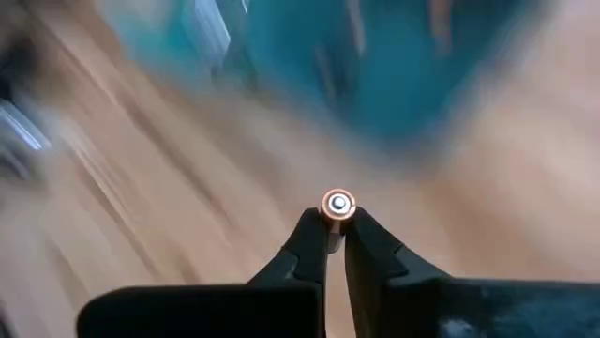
How far away from the viewer does the spot at pixel (147,223) sit (centimetres)? Roughly is fine. Digits only. Answer: 30
Next, the distance between the spot at pixel (259,247) and the spot at pixel (147,223). (in centimetres) Roughly is fine. Digits only. Answer: 13
Which one is more in the foreground, the spot at pixel (108,92) or the spot at pixel (441,63)? Answer: spot at pixel (441,63)
What's the 3D distance the spot at pixel (207,154) to the spot at pixel (396,246) (centimetres)? Roughly is fine. Digits only. Answer: 24
the depth at the spot at pixel (396,246) (centimetres)? Roughly is fine. Digits only. Answer: 8
Between the spot at pixel (207,154) and the spot at pixel (170,323), what's closest to the camera? Answer: spot at pixel (170,323)
Estimate, in the real 3D scene, the distance from the spot at pixel (441,63) to the spot at pixel (170,323). (in centimetres) Roughly is fine. Digits only. Answer: 24
How far does the camera sit from the spot at pixel (259,247) (centimetres)? Roughly is fine. Digits only. Answer: 26
